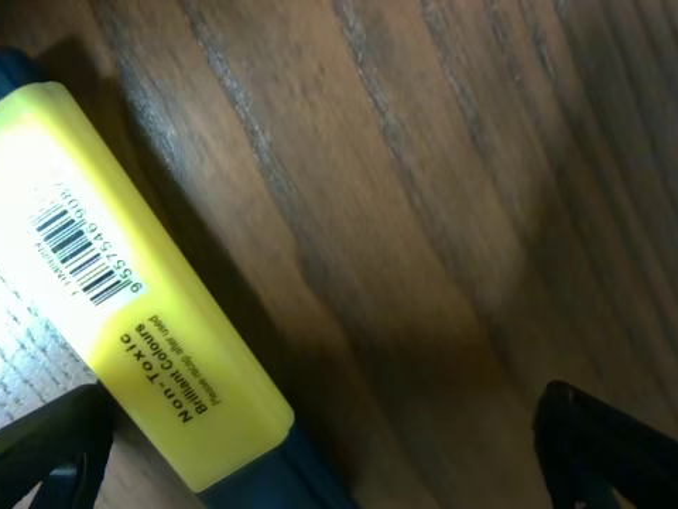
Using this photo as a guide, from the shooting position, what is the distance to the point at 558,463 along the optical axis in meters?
0.089

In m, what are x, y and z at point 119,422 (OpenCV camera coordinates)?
(-0.048, 0.036, 0.097)

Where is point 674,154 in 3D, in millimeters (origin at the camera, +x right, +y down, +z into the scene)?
(71, -21, 100)

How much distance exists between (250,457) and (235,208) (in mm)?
47

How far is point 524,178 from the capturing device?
96mm

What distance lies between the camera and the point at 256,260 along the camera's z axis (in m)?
0.093

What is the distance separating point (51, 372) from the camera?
9.3 cm

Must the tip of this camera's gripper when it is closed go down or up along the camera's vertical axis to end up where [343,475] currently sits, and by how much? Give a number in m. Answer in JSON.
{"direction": "down", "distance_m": 0.017}

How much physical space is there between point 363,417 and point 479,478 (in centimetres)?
3.4

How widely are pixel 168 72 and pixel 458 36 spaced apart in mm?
55

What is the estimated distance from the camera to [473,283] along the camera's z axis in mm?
100

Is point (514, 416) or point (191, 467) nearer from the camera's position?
point (191, 467)

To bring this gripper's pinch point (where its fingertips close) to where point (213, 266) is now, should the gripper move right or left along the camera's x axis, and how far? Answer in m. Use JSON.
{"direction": "left", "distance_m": 0.020}

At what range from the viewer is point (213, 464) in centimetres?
8.4

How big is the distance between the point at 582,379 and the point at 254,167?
0.089 m

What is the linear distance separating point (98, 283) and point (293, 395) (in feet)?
0.156

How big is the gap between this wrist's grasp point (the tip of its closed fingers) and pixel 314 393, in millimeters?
8

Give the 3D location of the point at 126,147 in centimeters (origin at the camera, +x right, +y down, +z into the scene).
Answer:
(-4.0, -2.0, 8.4)

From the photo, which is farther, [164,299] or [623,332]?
[623,332]

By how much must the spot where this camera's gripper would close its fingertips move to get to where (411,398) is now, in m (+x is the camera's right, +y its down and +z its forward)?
(0.021, -0.002, 0.010)

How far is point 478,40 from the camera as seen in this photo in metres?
0.089

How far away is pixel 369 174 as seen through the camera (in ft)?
0.301

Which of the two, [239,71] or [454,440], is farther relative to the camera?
[454,440]

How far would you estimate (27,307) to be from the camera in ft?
0.292
